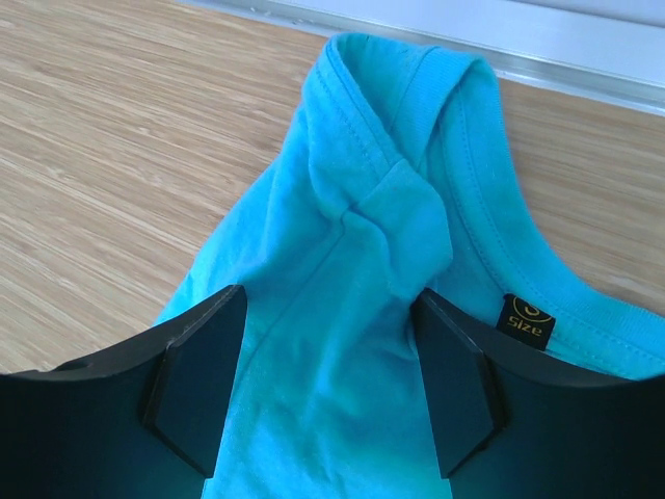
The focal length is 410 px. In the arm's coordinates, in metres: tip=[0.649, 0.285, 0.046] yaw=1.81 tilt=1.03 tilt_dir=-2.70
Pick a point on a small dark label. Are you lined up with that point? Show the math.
Small dark label: pixel (525, 322)
Where the gripper would land if lowered vertically: (326, 298)
Error right in the picture ~ 0.067 m
Error up in the picture ~ -0.007 m
Picture right, in the arm's axes = (cos(yaw), sin(yaw)) = (cos(1.81), sin(1.81)) = (-0.237, 0.972)
Picture up, in the arm's axes = (-sin(yaw), cos(yaw)) = (-0.972, -0.237)
Move = error right * picture right + error up * picture up = 0.067 * (-0.237, 0.972) + (-0.007) * (-0.972, -0.237) = (-0.009, 0.067) m
Goal = tip + move = (0.649, 0.285) + (-0.009, 0.067) = (0.640, 0.352) m
Distance to move = sqrt((-0.009)**2 + 0.067**2) = 0.068 m
Lined up (within 0.02 m)? 0.068 >= 0.02, so no
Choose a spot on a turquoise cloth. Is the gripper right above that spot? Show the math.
Turquoise cloth: pixel (389, 198)
Where the gripper would land if lowered vertically: (326, 298)
Error right in the picture ~ 0.026 m
Error up in the picture ~ 0.034 m
Picture right, in the arm's axes = (cos(yaw), sin(yaw)) = (cos(1.81), sin(1.81)) = (-0.237, 0.972)
Picture up, in the arm's axes = (-sin(yaw), cos(yaw)) = (-0.972, -0.237)
Move = error right * picture right + error up * picture up = 0.026 * (-0.237, 0.972) + 0.034 * (-0.972, -0.237) = (-0.039, 0.017) m
Goal = tip + move = (0.649, 0.285) + (-0.039, 0.017) = (0.610, 0.302) m
Distance to move = sqrt((-0.039)**2 + 0.017**2) = 0.043 m
Lined up (within 0.02 m)? 0.043 >= 0.02, so no
